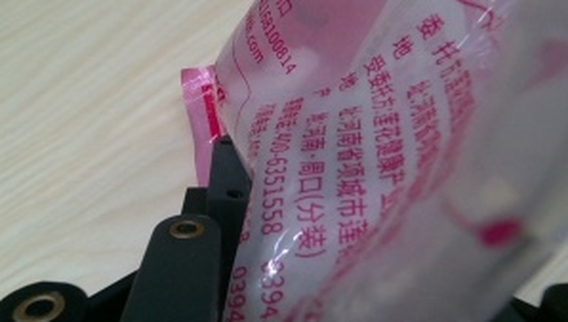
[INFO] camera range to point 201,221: 8.0 cm
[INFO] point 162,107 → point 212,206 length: 11.4 cm
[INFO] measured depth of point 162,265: 6.7 cm
